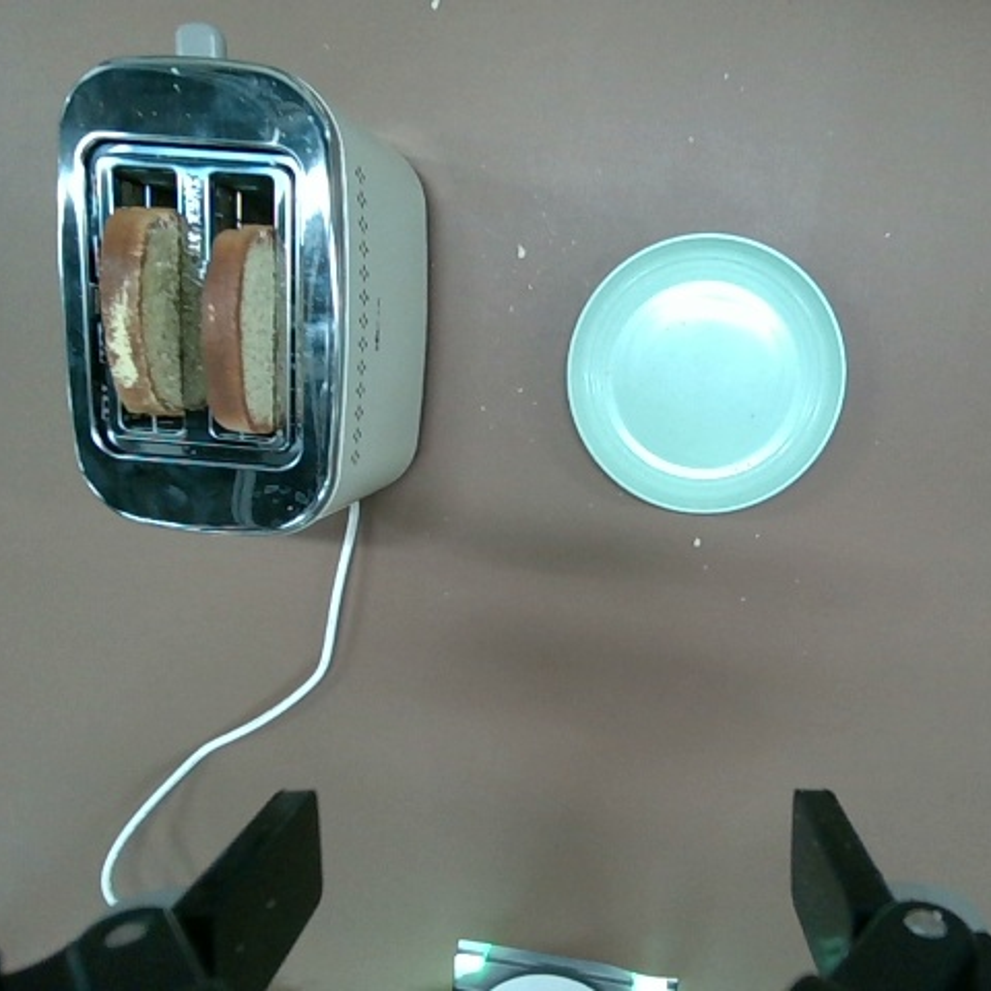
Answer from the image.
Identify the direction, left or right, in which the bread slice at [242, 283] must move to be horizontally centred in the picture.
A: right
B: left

A

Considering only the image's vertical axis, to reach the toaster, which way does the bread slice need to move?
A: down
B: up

B

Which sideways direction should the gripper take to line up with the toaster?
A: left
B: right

A

